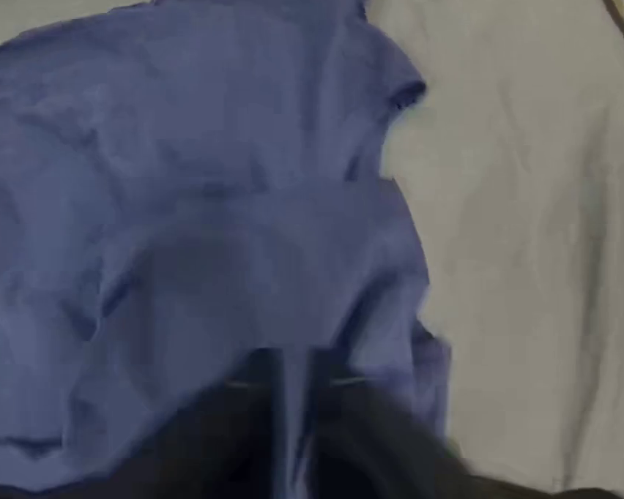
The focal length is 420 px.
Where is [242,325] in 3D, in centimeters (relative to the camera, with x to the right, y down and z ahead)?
(-2.7, 3.1, 16.4)

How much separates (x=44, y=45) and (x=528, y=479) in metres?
0.45

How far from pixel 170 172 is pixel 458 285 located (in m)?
0.16

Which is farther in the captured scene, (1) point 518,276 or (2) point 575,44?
(2) point 575,44

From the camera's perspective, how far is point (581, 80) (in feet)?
0.83

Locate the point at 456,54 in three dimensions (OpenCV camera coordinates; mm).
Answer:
(109, -141, 273)

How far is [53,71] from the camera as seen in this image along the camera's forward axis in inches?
10.21

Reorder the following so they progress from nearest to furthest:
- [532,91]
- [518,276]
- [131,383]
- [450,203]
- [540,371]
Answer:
[131,383] < [540,371] < [518,276] < [450,203] < [532,91]

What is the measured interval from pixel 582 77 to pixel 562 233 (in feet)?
0.46

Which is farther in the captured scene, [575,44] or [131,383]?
[575,44]

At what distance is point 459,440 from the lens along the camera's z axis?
178 millimetres

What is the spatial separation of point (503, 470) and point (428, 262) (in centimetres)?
11.3

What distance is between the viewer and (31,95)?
25.4 centimetres

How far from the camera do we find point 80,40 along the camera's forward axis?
267mm

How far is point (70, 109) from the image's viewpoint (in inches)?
9.26

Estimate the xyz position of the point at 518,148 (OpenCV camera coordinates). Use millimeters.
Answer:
(131, -59, 237)

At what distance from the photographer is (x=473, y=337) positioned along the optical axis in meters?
0.20

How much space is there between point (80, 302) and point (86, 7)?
35.5 cm

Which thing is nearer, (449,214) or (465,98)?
(449,214)

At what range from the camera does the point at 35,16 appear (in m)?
0.37

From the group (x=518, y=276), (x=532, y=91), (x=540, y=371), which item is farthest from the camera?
(x=532, y=91)

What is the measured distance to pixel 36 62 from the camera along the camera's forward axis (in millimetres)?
270

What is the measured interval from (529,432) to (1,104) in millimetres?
418
